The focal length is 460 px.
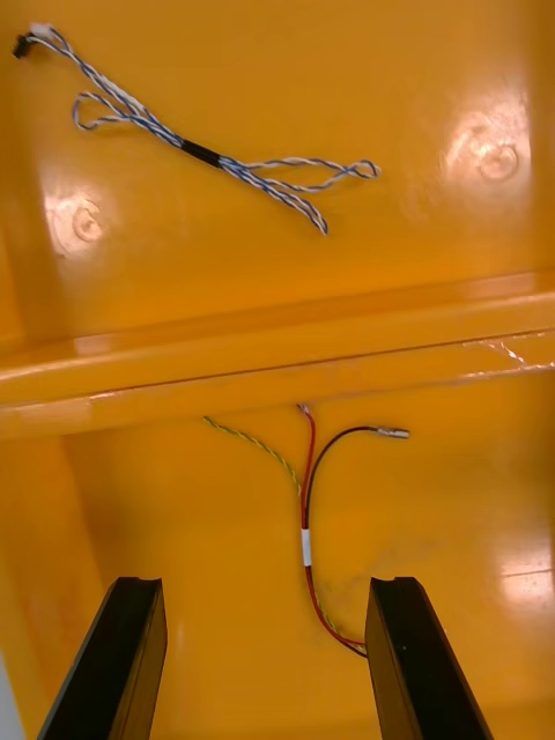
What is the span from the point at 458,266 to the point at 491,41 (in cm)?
10.5

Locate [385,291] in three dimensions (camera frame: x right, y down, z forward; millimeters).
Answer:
(61, -40, 236)

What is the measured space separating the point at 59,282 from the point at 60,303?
0.43 inches

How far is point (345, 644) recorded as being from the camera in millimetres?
274

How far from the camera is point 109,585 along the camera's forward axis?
27.2cm

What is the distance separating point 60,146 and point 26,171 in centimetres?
2.2

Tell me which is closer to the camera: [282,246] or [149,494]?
[282,246]

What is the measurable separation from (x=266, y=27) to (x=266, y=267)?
11.2cm

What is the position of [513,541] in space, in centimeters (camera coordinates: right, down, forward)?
(14.3, 10.0, 26.2)

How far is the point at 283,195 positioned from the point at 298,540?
0.189m

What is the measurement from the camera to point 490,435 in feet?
0.823

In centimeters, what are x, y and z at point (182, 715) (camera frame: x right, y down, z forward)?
(-5.5, 22.1, 28.8)

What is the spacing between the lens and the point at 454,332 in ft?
0.578

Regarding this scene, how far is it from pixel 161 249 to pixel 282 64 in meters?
0.106

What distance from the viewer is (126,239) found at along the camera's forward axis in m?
0.233

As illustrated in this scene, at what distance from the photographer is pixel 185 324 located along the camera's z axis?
23.1 centimetres

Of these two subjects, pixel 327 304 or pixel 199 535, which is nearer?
pixel 327 304

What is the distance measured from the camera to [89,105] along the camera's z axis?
0.220 metres

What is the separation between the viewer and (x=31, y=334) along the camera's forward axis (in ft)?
0.797

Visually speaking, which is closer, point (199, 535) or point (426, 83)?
point (426, 83)

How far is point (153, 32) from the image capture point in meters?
0.214
